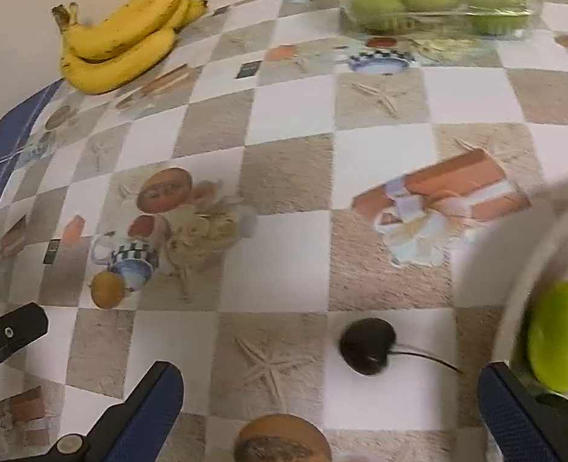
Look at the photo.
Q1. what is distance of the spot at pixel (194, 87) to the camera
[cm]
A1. 32.8 centimetres.

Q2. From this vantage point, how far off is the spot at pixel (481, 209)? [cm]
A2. About 18.8 centimetres from the camera.

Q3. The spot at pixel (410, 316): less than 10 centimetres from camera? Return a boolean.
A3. false

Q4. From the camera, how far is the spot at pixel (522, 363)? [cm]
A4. 13.4 centimetres, roughly.

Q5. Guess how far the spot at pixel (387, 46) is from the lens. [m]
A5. It's roughly 0.274 metres from the lens.

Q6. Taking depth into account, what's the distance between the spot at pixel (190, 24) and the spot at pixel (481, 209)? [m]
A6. 0.414 metres or so.

